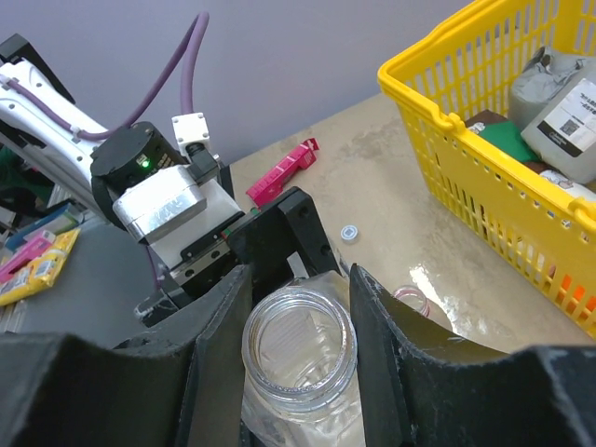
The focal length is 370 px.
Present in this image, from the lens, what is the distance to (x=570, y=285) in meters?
0.377

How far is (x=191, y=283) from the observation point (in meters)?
0.237

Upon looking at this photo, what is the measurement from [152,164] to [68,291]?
707mm

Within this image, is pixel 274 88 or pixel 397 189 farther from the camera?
pixel 274 88

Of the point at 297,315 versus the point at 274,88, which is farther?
the point at 274,88

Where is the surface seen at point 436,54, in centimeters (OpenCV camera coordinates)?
(16.8, -22.5, 46.7)

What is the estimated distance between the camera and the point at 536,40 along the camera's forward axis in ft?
1.680

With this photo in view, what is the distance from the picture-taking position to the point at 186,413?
6.7cm

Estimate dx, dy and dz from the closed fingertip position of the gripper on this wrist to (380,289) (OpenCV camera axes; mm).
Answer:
(25, 1, -34)

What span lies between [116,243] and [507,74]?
2.733ft

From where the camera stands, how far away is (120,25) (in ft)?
2.083

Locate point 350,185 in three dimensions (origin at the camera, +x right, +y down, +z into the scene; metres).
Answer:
(0.085, -0.082, 0.693)

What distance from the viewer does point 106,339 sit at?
2.237 ft

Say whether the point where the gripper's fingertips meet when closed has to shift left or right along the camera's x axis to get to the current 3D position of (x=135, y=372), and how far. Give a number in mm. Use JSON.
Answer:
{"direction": "left", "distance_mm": 21}

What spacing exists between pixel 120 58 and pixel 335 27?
41.4 centimetres

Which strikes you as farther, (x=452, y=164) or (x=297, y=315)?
(x=452, y=164)

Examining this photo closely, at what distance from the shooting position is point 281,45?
723 mm

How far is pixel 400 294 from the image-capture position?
304 millimetres

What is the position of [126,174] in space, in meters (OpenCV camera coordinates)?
(-0.125, -0.038, 0.253)

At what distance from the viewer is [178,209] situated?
185 mm

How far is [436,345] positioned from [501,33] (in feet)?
1.830

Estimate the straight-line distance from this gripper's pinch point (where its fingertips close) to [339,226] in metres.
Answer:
0.502

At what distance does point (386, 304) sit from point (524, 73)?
574 mm

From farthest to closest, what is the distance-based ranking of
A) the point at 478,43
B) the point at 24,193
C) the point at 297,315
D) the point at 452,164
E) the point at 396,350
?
the point at 24,193
the point at 478,43
the point at 452,164
the point at 297,315
the point at 396,350

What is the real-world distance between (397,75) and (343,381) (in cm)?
42.8

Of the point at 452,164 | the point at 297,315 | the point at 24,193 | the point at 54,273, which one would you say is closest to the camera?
the point at 297,315

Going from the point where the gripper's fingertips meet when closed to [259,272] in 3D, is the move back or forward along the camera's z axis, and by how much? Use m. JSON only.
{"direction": "forward", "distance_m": 0.110}
